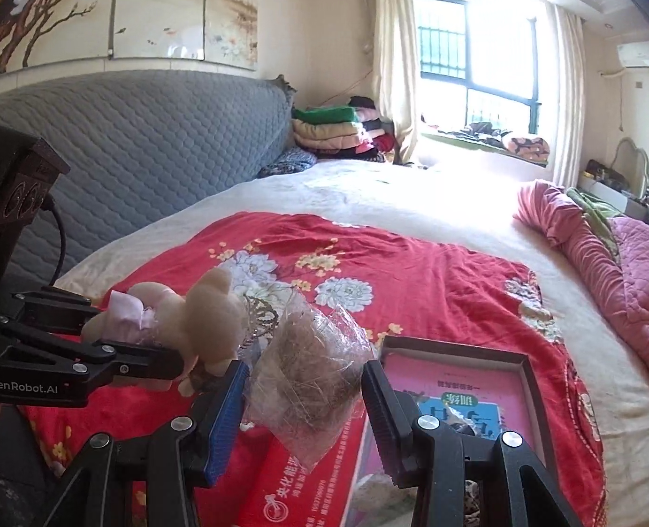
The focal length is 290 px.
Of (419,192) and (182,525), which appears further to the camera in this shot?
(419,192)

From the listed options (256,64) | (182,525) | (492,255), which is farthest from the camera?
(256,64)

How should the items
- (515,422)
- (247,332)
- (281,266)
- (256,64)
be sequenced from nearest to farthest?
1. (247,332)
2. (515,422)
3. (281,266)
4. (256,64)

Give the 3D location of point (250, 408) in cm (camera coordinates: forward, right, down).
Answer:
(10.5, -3.0, 5.9)

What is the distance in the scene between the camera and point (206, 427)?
7.0 centimetres

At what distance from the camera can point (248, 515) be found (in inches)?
5.16

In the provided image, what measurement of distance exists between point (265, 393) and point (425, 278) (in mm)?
521

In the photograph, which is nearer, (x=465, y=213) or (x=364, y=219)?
(x=364, y=219)

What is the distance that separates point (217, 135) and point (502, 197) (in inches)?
56.87

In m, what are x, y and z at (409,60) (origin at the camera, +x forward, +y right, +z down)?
(2.127, 0.811, -1.907)

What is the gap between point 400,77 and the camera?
7.354 ft

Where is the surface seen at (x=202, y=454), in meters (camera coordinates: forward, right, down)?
(0.063, -0.034, 0.053)

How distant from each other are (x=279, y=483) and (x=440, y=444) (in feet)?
0.501

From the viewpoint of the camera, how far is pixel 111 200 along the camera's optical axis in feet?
2.285

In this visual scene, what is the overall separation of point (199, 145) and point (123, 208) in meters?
0.464

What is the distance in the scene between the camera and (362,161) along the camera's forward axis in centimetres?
183.0

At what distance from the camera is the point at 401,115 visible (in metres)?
2.398

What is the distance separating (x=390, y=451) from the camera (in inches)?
2.74

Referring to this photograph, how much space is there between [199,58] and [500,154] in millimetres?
2760

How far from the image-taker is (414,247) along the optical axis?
698mm

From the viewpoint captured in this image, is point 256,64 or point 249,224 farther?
point 256,64

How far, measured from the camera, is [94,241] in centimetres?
64.5

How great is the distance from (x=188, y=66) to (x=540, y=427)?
1810 millimetres
